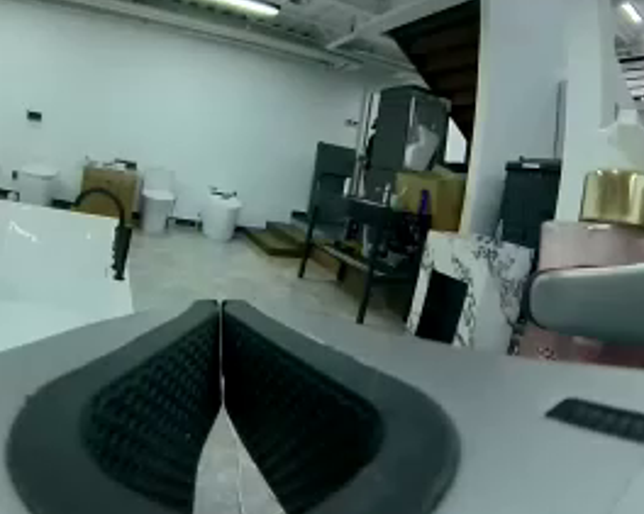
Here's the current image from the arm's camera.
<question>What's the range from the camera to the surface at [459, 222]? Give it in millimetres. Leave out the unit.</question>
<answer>2915</answer>
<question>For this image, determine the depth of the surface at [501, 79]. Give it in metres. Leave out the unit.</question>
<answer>2.690</answer>
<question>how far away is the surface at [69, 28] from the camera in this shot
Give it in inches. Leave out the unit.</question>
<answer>116.1</answer>
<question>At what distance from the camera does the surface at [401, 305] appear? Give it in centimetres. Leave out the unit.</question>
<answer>330.9</answer>
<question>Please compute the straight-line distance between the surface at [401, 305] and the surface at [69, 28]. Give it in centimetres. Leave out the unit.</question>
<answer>457.4</answer>
